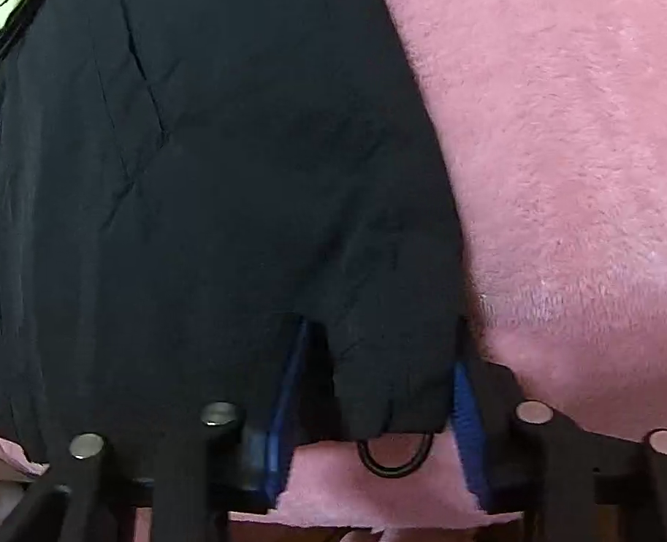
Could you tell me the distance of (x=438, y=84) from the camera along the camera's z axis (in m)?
0.13

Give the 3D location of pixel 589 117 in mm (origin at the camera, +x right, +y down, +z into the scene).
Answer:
(69, -40, 102)

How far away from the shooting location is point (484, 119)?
0.403 feet

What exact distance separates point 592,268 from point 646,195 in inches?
1.02

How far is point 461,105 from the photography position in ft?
0.41

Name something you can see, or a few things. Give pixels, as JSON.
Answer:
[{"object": "jacket", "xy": [207, 158]}]

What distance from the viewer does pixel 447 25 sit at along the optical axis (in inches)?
4.96

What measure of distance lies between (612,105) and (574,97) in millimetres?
11

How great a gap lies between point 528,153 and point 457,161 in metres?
0.02

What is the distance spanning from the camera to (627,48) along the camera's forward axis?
0.09 m

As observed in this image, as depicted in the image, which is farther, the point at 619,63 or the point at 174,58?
the point at 174,58

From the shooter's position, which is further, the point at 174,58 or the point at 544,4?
the point at 174,58

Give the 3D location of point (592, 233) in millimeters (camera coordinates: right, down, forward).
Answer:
(72, -9, 111)

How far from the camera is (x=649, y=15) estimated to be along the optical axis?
89 millimetres

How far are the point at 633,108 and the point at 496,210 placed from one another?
0.165 feet

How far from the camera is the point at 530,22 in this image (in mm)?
108

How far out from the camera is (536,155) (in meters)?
0.12
